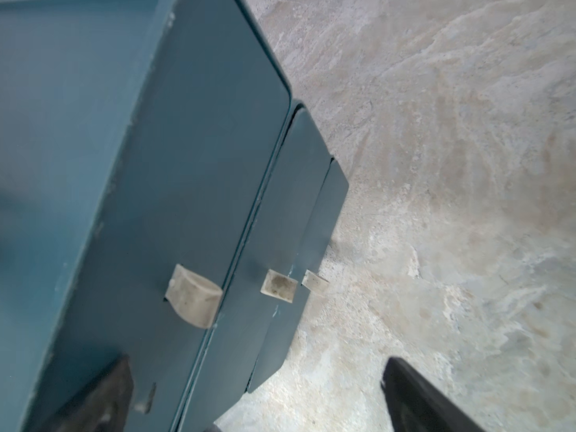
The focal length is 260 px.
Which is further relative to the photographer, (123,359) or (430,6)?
(430,6)

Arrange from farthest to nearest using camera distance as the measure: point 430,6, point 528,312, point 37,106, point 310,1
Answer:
point 310,1 → point 430,6 → point 528,312 → point 37,106

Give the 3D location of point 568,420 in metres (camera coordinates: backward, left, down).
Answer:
(-0.191, -0.186, 0.127)

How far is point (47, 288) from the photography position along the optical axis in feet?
0.26

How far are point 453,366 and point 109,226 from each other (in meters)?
0.26

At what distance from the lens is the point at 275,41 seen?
13.56 inches

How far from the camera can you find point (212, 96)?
9.3 cm

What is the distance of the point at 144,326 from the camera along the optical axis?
3.63 inches

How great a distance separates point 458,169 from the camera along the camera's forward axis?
0.24 m

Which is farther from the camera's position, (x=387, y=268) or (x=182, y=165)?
(x=387, y=268)

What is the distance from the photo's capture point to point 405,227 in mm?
249

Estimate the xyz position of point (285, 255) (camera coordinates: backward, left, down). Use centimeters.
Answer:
(-18.0, 0.3, 2.5)

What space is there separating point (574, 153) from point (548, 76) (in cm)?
6.2

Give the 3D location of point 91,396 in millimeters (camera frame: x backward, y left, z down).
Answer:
(-69, 55, 48)

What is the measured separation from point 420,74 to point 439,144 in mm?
70

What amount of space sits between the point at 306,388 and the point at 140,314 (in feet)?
0.71

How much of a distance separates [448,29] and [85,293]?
341 millimetres

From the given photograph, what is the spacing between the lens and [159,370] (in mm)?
104

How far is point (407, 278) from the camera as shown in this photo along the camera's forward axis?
9.47 inches

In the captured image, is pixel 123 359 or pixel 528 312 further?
pixel 528 312

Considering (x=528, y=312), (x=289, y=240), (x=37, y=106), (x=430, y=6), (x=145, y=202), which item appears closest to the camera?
(x=145, y=202)

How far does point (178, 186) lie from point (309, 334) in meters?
0.22

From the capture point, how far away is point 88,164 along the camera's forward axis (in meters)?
0.08
